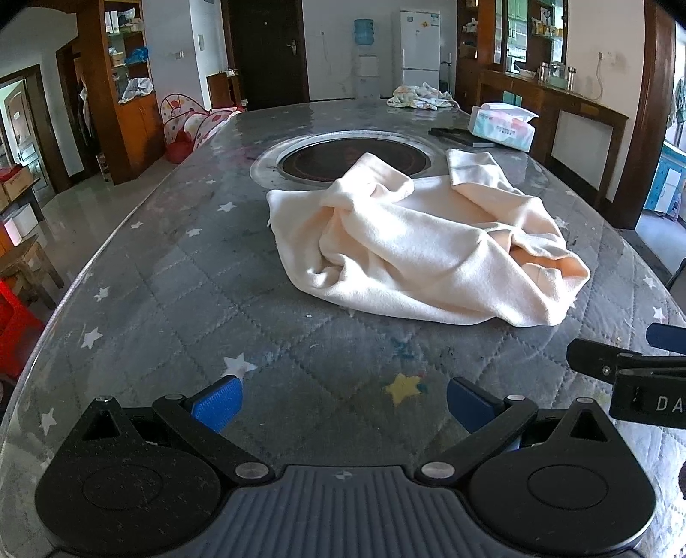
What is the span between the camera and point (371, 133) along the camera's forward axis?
570mm

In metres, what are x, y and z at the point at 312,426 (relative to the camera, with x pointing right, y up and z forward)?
(-0.018, -0.069, 0.167)

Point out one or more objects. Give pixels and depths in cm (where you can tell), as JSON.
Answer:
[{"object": "tissue box", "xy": [502, 127], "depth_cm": 47.6}, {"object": "grey quilted table", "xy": [180, 275], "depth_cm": 27.1}, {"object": "cream garment", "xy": [420, 245], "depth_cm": 21.2}, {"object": "round dark inset", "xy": [352, 157]}]

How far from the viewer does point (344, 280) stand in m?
0.21

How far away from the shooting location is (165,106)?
2.68 m

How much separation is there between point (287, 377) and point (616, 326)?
27.0cm

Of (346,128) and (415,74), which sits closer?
(346,128)

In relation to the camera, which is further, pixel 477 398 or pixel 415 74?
pixel 415 74

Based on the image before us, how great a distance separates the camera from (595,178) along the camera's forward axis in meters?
1.61

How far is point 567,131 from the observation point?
1.77 meters

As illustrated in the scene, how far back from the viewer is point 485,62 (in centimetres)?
280.2

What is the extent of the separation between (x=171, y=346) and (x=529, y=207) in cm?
31.1

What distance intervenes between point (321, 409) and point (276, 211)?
21.4 centimetres

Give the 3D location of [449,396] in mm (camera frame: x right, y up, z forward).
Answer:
(46, -41, 130)

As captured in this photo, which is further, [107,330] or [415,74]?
[415,74]

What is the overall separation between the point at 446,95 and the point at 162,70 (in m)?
3.39

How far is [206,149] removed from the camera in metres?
0.59

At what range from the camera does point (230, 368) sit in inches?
7.72
